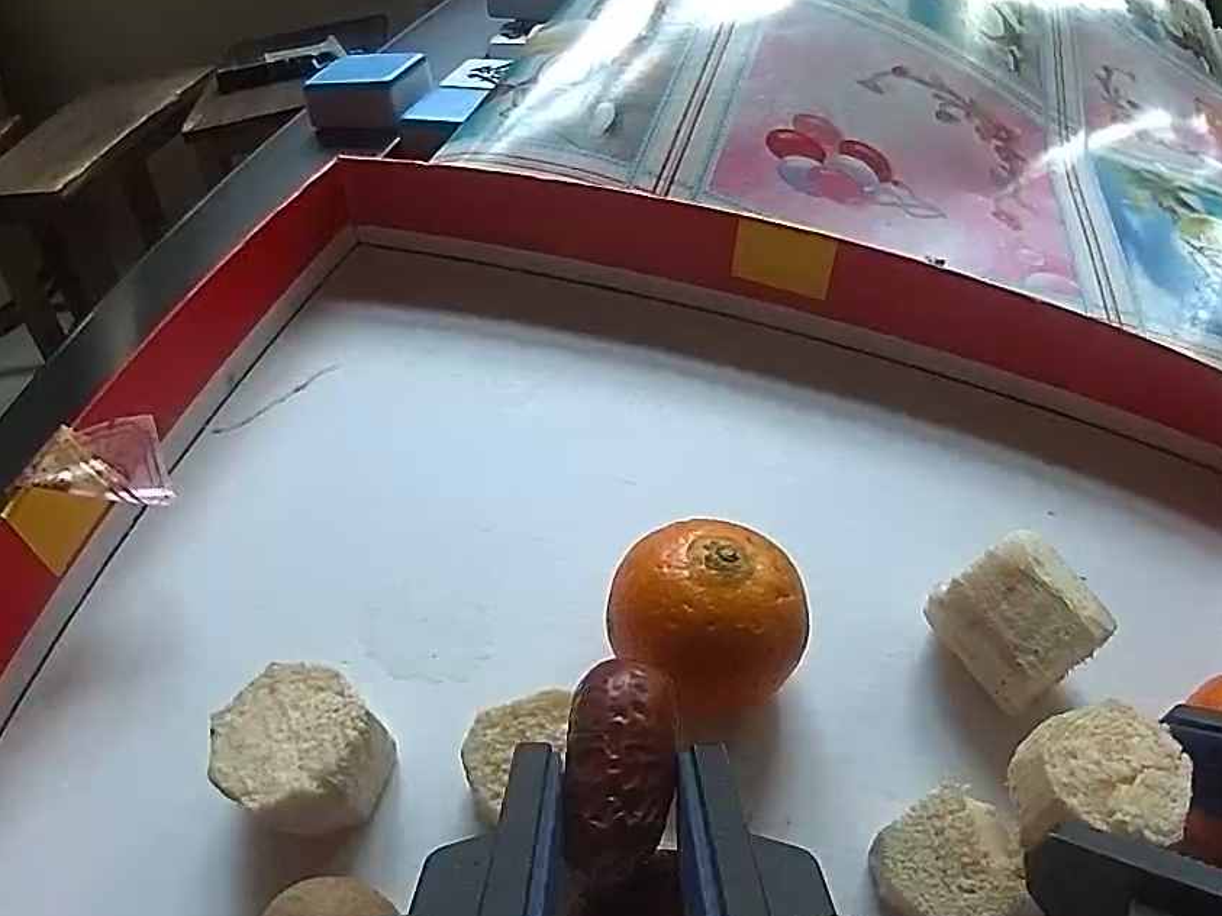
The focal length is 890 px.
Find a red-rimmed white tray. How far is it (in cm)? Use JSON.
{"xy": [435, 390], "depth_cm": 20.3}
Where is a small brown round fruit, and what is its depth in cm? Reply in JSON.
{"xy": [315, 915], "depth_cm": 11.2}
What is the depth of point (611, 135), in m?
0.262
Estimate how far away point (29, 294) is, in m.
1.103
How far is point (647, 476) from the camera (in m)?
0.188
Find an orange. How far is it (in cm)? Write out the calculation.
Position in the image: (709, 606)
Endpoints: (635, 543), (785, 680)
Size in the image = sqrt((785 - 635)^2 + (680 - 543)^2) = 203 px
Real size ≈ 3.3 cm
Depth = focal length * real size / size in the image = 890 * 3.3 / 203 = 14.5 cm
